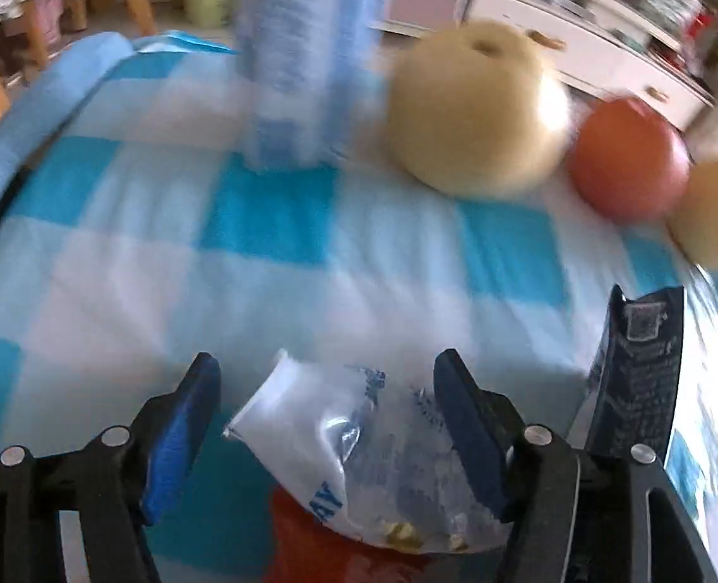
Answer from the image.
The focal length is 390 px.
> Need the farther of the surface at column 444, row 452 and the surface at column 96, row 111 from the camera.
surface at column 96, row 111
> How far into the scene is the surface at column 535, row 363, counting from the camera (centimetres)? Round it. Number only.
15
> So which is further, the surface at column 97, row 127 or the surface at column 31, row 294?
surface at column 97, row 127
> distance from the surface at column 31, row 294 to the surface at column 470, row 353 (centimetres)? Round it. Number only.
18
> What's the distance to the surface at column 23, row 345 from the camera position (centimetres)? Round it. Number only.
11
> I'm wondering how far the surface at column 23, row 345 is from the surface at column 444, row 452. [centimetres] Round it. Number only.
16
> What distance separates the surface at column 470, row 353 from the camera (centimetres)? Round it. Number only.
14
